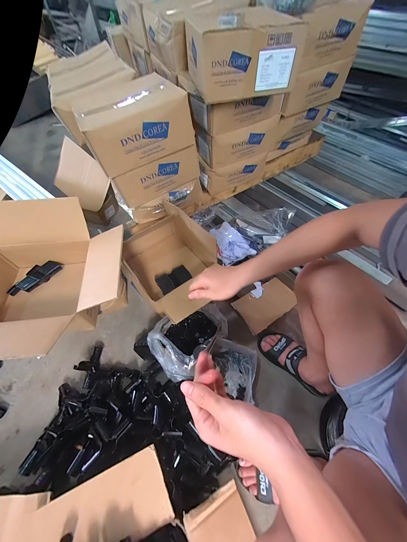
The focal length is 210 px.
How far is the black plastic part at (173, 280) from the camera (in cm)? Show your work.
Edges: (158, 287), (187, 269)
True size ≈ 13.8 cm
Size in the image = √((187 − 158)² + (287 − 269)²) = 34 px
Distance = focal length × true size / size in the image = 210 × 13.8 / 34 = 85.2 cm
